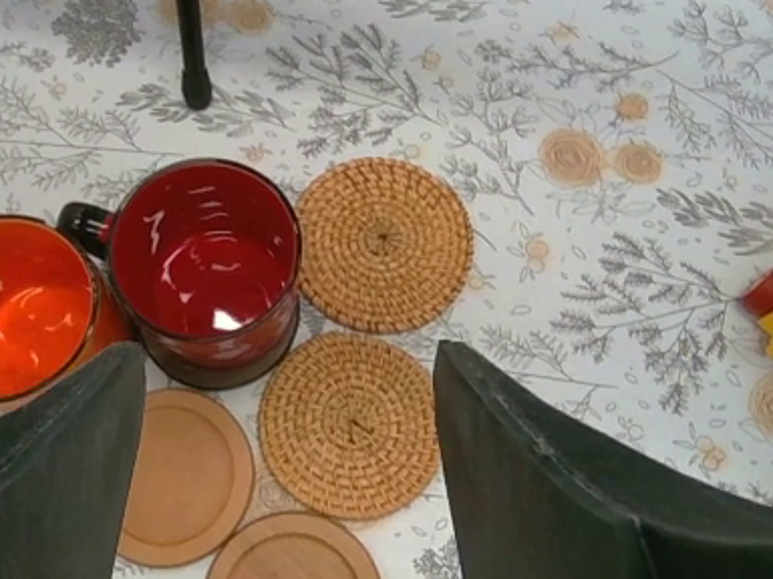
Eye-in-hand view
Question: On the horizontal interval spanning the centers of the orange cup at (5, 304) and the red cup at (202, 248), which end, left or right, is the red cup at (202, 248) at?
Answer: right

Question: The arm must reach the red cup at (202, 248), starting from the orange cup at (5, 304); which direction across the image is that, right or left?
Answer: right

